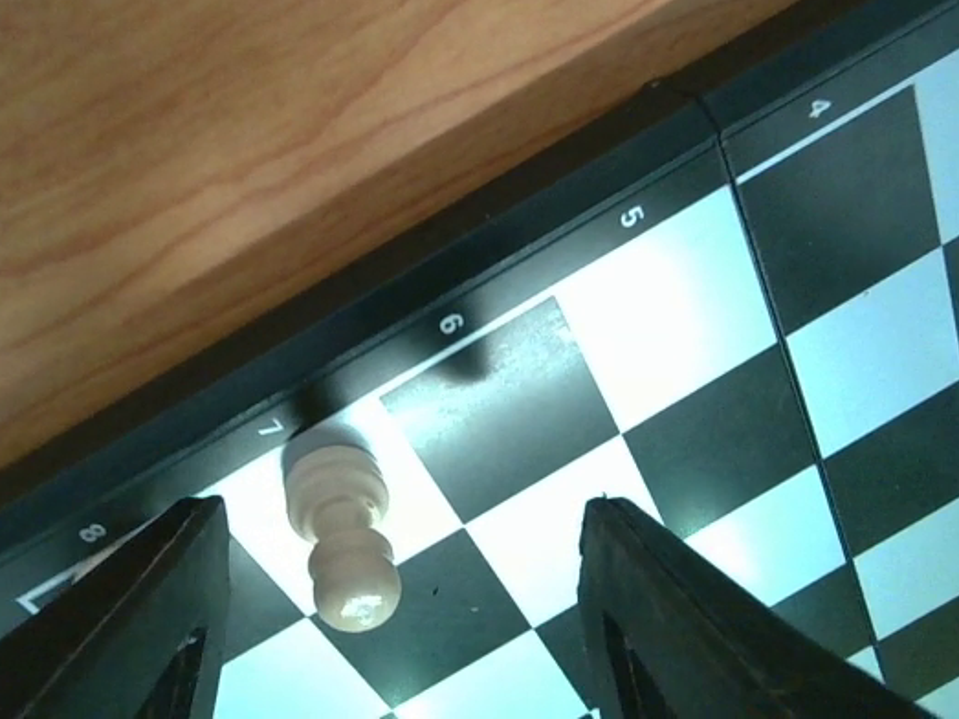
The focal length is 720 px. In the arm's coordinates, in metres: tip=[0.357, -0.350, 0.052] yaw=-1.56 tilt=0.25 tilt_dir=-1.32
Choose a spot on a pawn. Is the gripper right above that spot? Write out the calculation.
Pawn: at (338, 494)
Going straight down, the gripper lands at: (396, 510)
Gap right in the picture ≈ -0.007 m
Gap up in the picture ≈ 0.000 m
Picture right, in the arm's axes = (cos(yaw), sin(yaw)) = (cos(-1.56), sin(-1.56)) = (0.011, -1.000)
Picture up, in the arm's axes = (-sin(yaw), cos(yaw)) = (1.000, 0.011)
Move = gap right × picture right + gap up × picture up = -0.007 × (0.011, -1.000) + 0.000 × (1.000, 0.011) = (0.000, 0.007) m
Goal = tip + move = (0.357, -0.350) + (0.000, 0.007) = (0.357, -0.343) m
Length of the move = √(0.000² + 0.007²) = 0.007 m
Lined up (within 0.02 m)? 0.007 < 0.02, so yes
